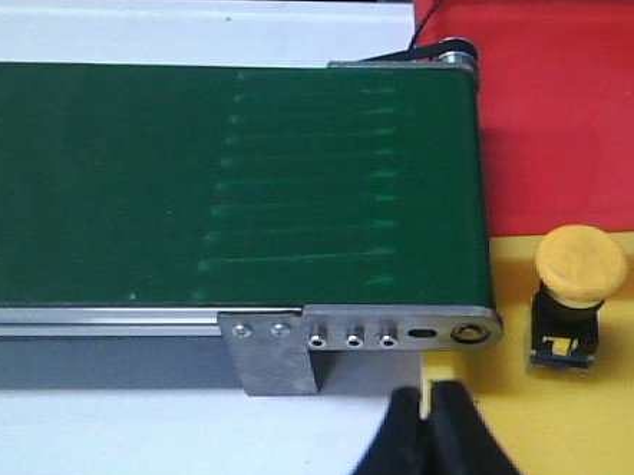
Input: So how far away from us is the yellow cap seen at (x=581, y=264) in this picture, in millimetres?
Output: Maybe 286 millimetres.
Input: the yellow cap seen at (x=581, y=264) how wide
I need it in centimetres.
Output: 3.6 centimetres or so.
